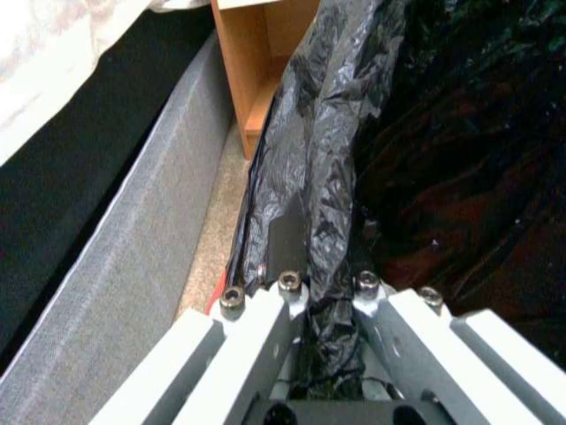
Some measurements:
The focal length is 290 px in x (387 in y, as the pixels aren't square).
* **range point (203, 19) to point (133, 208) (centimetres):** 45.5
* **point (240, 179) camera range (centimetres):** 69.2
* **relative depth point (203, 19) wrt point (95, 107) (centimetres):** 31.5
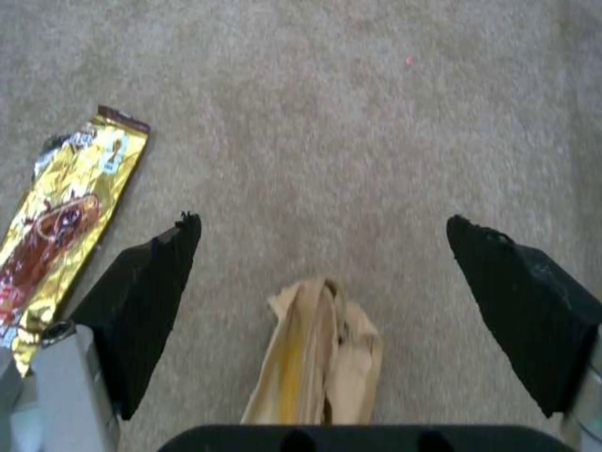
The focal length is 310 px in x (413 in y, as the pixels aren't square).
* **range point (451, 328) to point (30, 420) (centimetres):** 26.0
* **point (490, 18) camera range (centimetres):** 36.6
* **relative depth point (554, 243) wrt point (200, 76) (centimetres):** -5.1
